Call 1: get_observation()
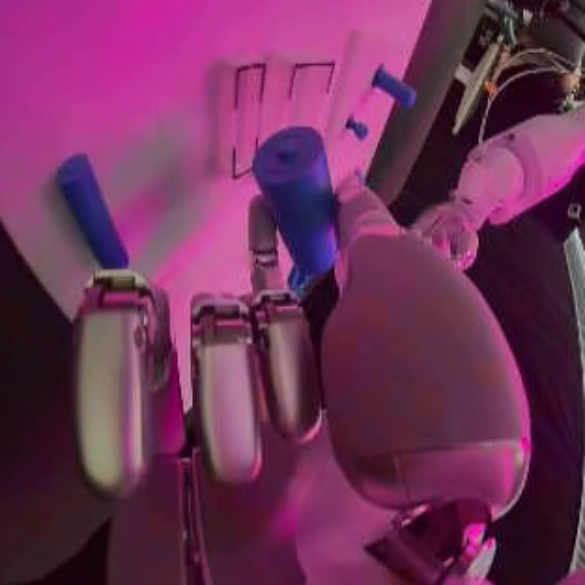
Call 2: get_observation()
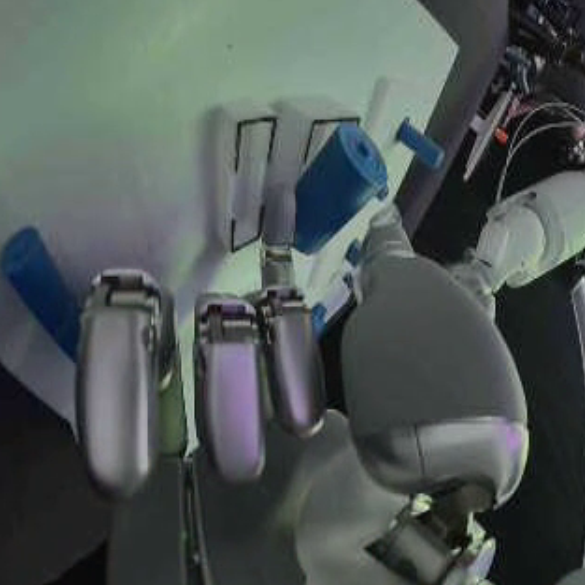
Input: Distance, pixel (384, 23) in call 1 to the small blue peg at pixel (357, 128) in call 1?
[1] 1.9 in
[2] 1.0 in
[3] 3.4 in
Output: [3] 3.4 in
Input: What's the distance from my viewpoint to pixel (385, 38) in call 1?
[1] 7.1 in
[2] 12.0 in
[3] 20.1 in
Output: [1] 7.1 in
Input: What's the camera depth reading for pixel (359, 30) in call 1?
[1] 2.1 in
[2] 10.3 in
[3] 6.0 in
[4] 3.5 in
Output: [3] 6.0 in
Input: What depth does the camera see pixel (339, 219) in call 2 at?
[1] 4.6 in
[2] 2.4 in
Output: [1] 4.6 in
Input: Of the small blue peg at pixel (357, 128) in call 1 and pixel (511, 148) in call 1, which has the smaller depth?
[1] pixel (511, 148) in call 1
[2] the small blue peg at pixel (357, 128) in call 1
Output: [2] the small blue peg at pixel (357, 128) in call 1
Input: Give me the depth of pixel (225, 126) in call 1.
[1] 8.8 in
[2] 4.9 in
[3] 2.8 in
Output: [2] 4.9 in
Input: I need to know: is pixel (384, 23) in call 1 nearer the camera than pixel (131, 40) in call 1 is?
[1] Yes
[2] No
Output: [2] No
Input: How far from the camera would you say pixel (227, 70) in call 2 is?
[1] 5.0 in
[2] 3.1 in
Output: [2] 3.1 in
